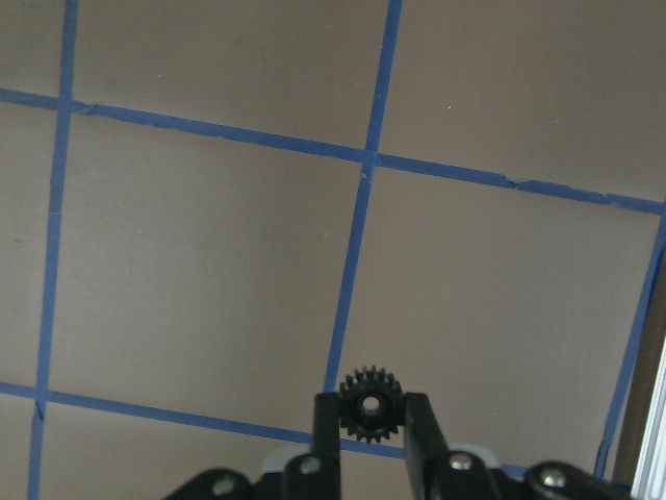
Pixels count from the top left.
[request] Work out how far pixel (649, 222) is from the camera's viewpoint.
A. 0.902 m
B. 0.585 m
C. 0.246 m
D. 0.379 m
[reply] D
[request] Depth of pixel (104, 432) from the viewer?
A. 0.735 m
B. 0.410 m
C. 0.228 m
D. 0.127 m
[reply] B
[request] Is the separation between pixel (589, 116) and the camera under 0.3 m?
A. Yes
B. No
[reply] B
